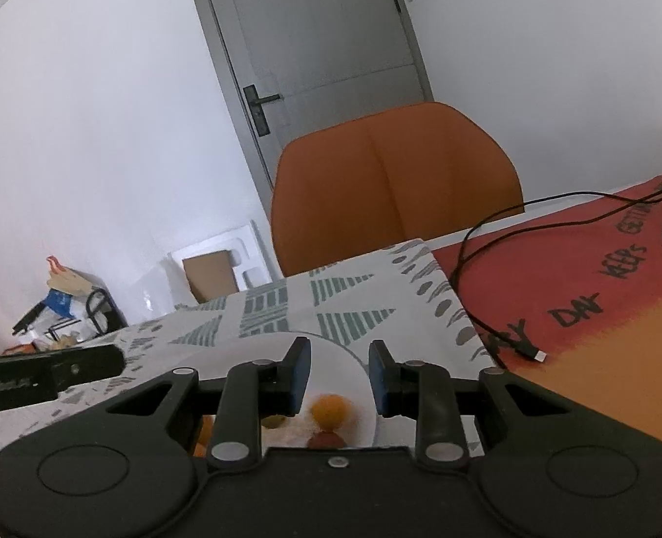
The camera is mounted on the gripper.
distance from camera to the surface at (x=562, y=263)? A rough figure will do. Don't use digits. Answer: thirty-two centimetres
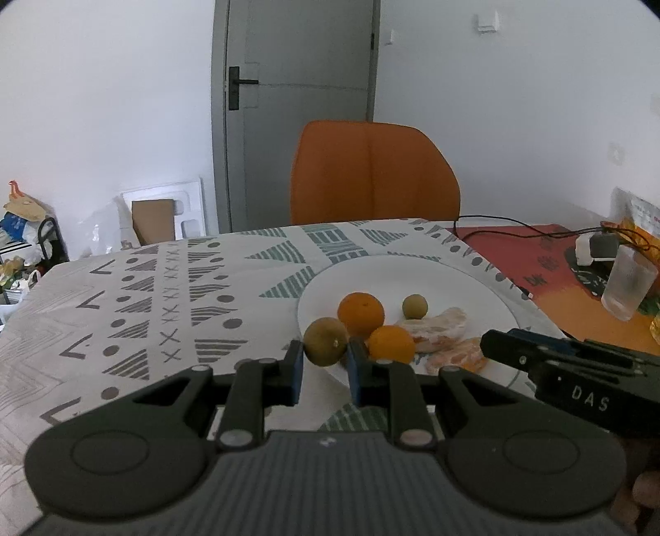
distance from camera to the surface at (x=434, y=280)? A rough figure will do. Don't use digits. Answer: thirty-three centimetres
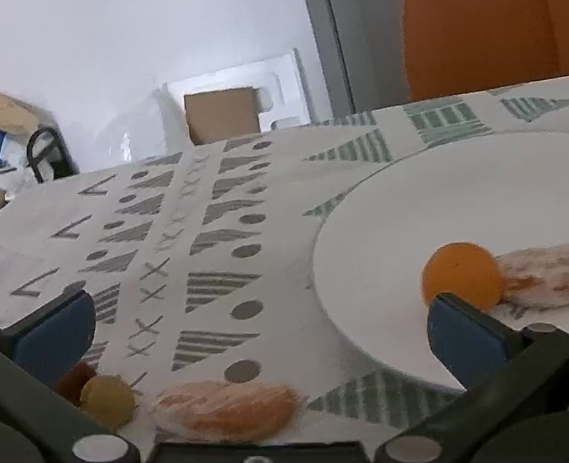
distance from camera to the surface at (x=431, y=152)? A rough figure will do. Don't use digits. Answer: thirty-three centimetres
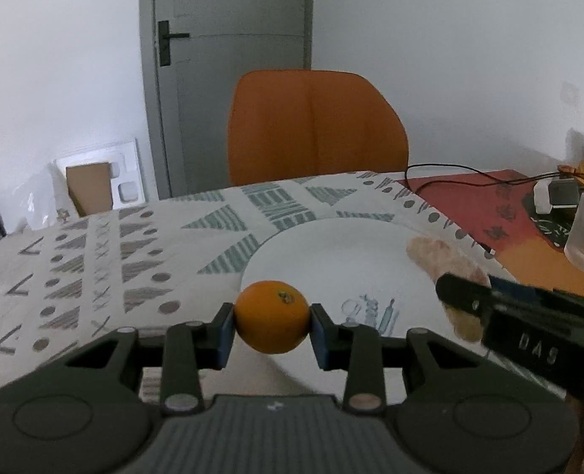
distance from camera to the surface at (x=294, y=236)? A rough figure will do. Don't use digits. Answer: twenty-nine centimetres
